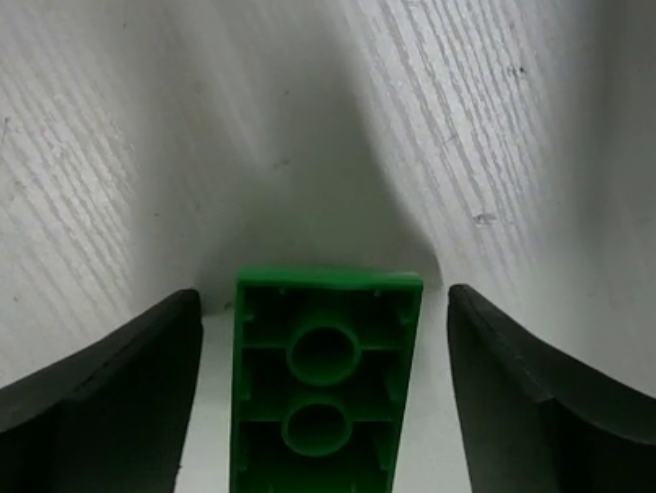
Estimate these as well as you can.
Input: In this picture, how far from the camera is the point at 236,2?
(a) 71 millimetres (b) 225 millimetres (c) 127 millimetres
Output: c
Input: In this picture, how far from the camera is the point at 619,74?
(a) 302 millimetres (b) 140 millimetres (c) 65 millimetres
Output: b
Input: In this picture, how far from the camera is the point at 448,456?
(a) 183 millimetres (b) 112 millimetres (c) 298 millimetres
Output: a
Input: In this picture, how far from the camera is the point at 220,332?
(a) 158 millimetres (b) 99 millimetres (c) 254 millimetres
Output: a
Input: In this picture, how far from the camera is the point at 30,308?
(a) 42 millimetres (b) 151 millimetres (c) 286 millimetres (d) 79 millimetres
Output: b
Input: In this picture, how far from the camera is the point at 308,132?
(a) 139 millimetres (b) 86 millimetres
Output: a
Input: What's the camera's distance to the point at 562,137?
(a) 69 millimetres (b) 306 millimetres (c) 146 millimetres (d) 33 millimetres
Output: c
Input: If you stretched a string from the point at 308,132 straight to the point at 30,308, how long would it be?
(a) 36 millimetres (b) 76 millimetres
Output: b
